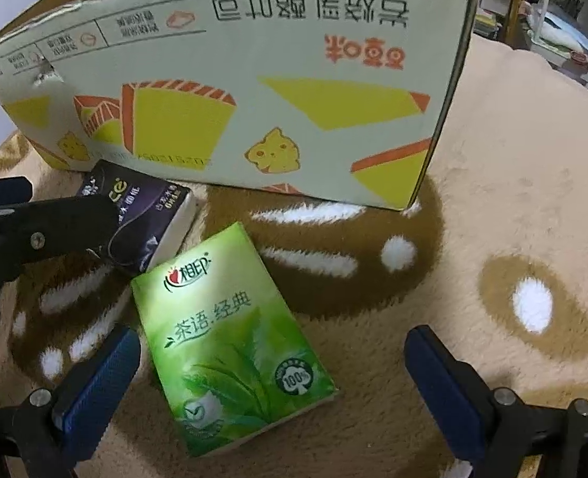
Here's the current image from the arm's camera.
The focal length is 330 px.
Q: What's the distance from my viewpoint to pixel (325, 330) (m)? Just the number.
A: 0.130
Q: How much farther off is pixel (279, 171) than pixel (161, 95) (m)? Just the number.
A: 0.031
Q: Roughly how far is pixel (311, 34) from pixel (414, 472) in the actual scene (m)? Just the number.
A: 0.158
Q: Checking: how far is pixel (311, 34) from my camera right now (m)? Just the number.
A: 0.082
